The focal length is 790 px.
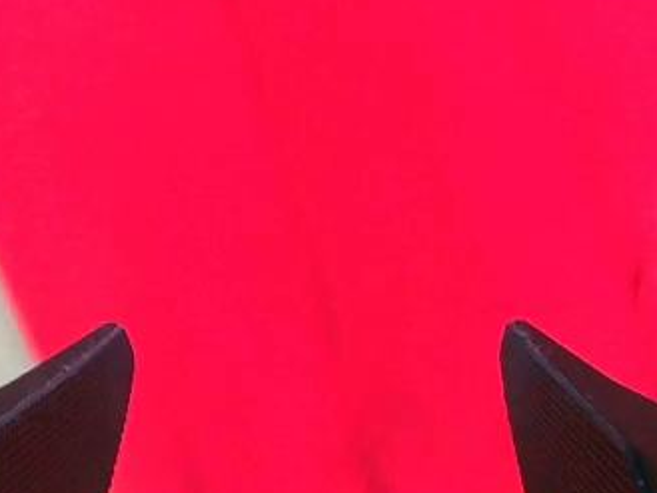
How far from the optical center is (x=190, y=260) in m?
0.24

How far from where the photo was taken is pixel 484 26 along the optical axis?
219 millimetres

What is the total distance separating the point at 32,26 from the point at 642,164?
0.589 feet

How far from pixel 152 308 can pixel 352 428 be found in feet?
0.23

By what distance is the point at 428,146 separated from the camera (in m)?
0.23

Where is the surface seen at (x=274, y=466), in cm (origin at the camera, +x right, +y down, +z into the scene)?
(-1.7, 6.8, 24.6)

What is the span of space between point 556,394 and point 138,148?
0.15 meters

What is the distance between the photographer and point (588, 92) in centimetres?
22.1

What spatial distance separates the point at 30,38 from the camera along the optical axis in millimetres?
226

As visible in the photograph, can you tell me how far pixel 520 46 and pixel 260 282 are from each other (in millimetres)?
102

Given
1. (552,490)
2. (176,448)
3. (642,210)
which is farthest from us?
(176,448)

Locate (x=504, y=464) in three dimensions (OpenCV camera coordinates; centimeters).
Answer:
(5.4, 6.7, 24.2)

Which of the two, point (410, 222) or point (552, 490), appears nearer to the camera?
point (552, 490)

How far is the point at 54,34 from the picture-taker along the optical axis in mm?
225

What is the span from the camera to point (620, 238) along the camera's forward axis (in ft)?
0.75

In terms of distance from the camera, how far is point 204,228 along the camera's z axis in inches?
9.22

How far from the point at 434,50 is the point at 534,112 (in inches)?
1.32

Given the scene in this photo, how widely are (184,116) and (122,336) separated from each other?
0.318ft

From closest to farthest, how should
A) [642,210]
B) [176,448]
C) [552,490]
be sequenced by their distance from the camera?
1. [552,490]
2. [642,210]
3. [176,448]

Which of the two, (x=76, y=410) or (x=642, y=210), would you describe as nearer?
(x=76, y=410)

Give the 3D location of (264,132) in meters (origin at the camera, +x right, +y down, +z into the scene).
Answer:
(-0.019, -0.033, 0.228)

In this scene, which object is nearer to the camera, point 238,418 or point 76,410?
point 76,410

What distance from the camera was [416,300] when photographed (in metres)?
0.23
